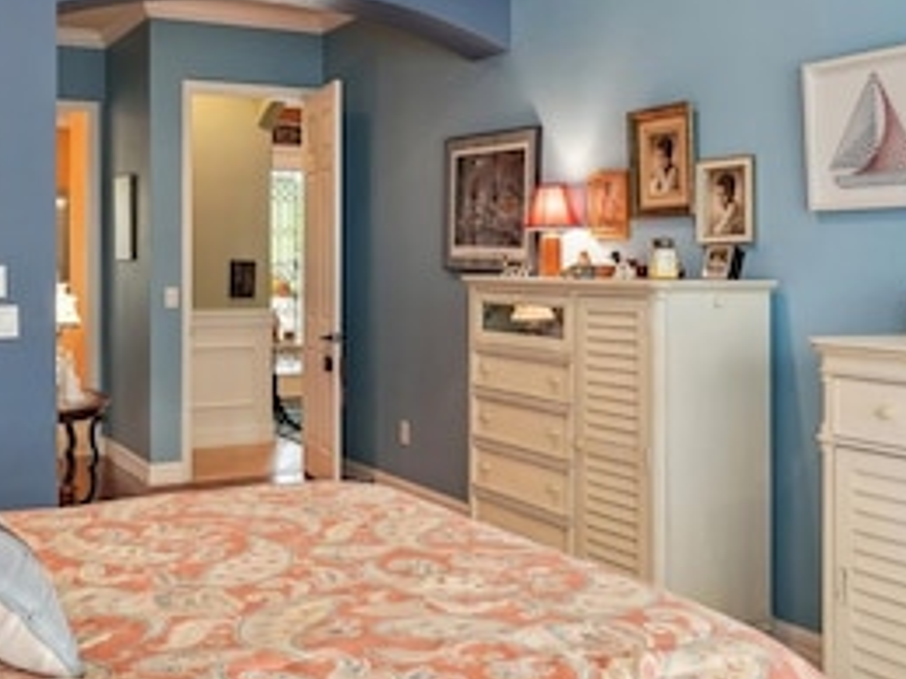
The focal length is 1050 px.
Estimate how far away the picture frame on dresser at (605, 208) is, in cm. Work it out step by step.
Edge pixels: (606, 168), (610, 240)
Real size ≈ 29.7 cm
Size in the image = √((610 - 606)² + (240 - 168)²) = 72 px
Distance from the camera = focal length · real size / size in the image = 1050 · 29.7 / 72 = 433.1 cm
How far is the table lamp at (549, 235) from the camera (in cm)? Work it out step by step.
Edge pixels: (549, 182), (557, 276)
Real size ≈ 39.6 cm
Size in the image = √((557 - 549)² + (276 - 182)²) = 94 px
Distance from the camera = focal length · real size / size in the image = 1050 · 39.6 / 94 = 442.3 cm
